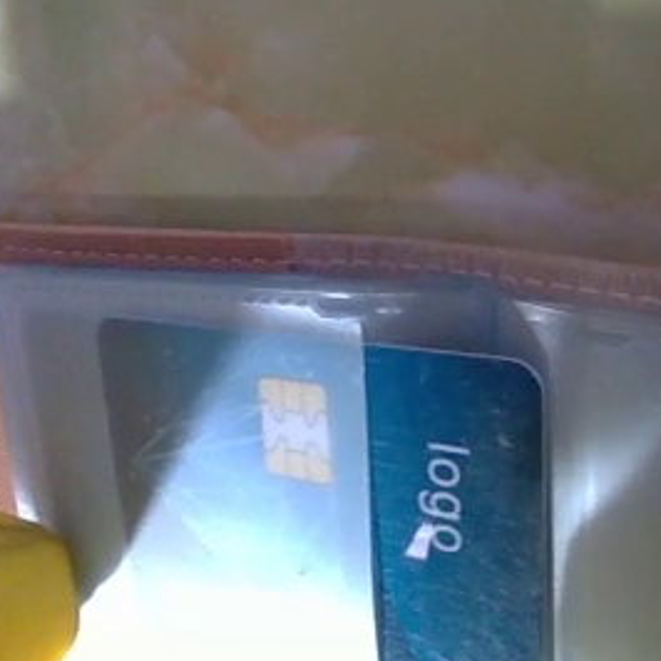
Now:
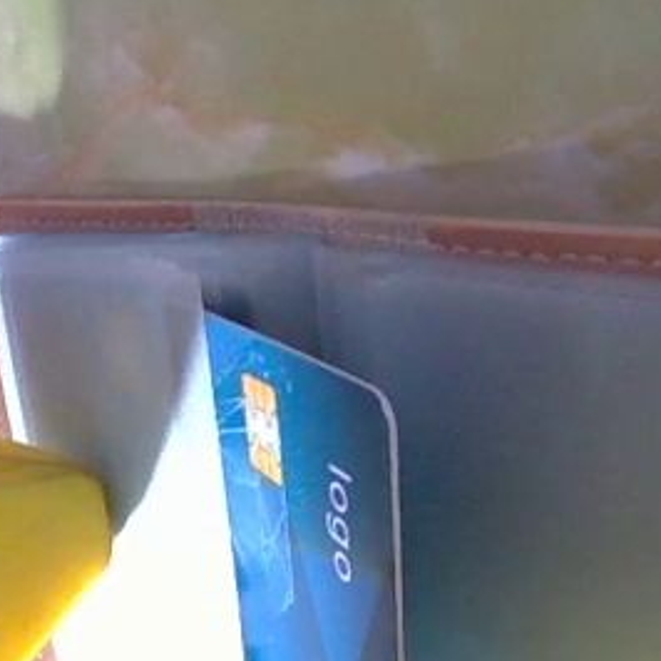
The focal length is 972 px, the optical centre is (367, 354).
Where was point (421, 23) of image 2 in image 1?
[582, 31]
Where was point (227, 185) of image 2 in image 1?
[295, 204]
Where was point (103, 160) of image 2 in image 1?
[120, 168]
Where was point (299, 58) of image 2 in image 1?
[410, 62]
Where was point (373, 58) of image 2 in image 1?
[514, 67]
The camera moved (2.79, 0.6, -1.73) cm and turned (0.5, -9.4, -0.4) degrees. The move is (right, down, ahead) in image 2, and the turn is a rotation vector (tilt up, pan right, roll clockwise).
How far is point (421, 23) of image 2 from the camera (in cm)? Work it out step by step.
In image 1: (582, 31)
Lens distortion: small
Corrected for the turn = (582, 31) rotated by (-0.5, 9.4, 0.4) degrees = (759, 26)
Parallax in x = 759 - 421 = 338 px
Pixels from centre = 759 - 367 = 392 px
Depth = (focal length * move right - pixels from centre * move ahead) / parallax = (972 * 2.79 - 392 * (-1.73)) / 338 = (2711.88 - (-678.16)) / 338 = 3390.04 / 338 = 10.0 cm
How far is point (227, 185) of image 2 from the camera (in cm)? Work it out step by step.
In image 1: (295, 204)
Lens distortion: small
Corrected for the turn = (295, 204) rotated by (-0.5, 9.4, 0.4) degrees = (456, 213)
Parallax in x = 456 - 227 = 229 px
Pixels from centre = 456 - 367 = 89 px
Depth = (focal length * move right - pixels from centre * move ahead) / parallax = (972 * 2.79 - 89 * (-1.73)) / 229 = (2711.88 - (-153.97)) / 229 = 2865.85 / 229 = 12.5 cm
